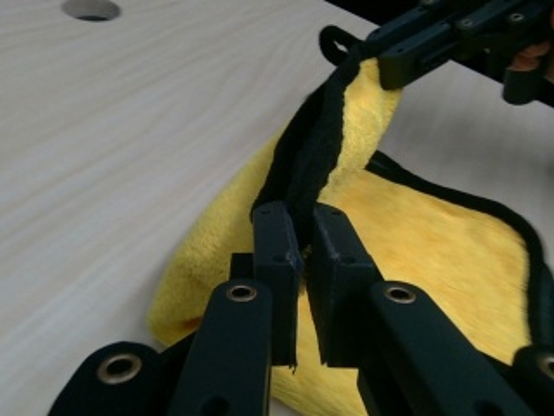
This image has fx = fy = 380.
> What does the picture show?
Black gripper jaws hold the dark edging of a yellow cloth on a pale table, with another black gripper holding it at the upper right.
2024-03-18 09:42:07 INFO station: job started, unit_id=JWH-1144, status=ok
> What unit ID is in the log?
JWH-1144
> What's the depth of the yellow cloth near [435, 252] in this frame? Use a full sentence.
The yellow cloth near [435, 252] is at a depth of 23.3 centimeters.
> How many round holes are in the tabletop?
One
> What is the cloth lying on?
A pale, wood-grained table
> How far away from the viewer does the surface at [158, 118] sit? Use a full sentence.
In this image, the depth of the surface at [158, 118] is roughly 26.1 centimeters.
